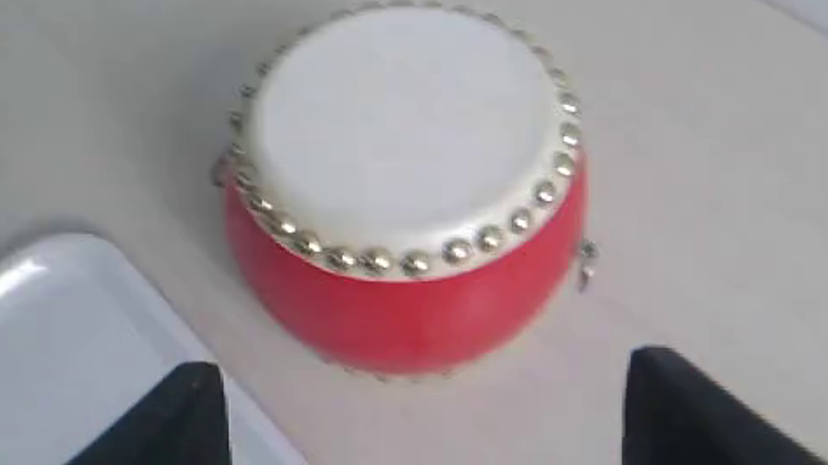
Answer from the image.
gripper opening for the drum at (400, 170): 12 centimeters
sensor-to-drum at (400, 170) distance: 27 centimeters
